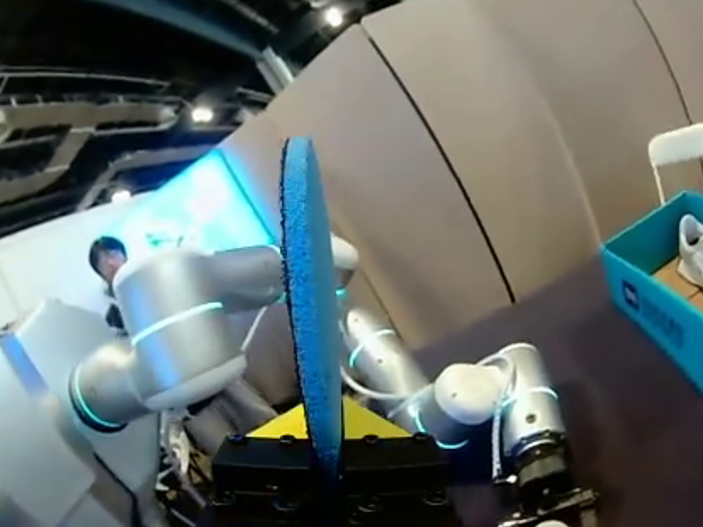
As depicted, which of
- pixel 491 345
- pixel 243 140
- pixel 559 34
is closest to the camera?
pixel 491 345

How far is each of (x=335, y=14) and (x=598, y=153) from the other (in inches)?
193.21

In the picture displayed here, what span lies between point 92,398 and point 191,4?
202.60 inches

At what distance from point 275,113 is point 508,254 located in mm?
1455

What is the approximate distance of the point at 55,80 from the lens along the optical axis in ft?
9.086

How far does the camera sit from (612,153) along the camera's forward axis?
4.680 feet

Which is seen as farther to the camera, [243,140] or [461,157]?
[243,140]

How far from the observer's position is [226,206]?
6.432ft

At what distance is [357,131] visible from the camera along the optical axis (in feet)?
5.481

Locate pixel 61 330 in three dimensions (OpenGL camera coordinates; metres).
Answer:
(-0.464, -0.107, -0.429)

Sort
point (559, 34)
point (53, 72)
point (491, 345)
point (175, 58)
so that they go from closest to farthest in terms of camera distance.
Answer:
point (491, 345) → point (559, 34) → point (53, 72) → point (175, 58)

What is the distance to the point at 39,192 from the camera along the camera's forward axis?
3.354 meters

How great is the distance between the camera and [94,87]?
11.283 feet

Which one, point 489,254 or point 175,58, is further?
point 175,58

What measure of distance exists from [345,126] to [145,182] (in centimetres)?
498.6

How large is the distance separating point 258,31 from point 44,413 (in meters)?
6.044

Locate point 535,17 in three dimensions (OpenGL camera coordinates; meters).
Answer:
(0.928, 1.207, -1.284)

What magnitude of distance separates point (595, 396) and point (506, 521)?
281 mm

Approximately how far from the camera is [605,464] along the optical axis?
0.358m

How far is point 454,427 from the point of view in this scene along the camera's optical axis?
45.6 cm

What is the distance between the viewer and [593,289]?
0.731 meters

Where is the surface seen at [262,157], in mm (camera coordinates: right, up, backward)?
(-514, 621, -1974)
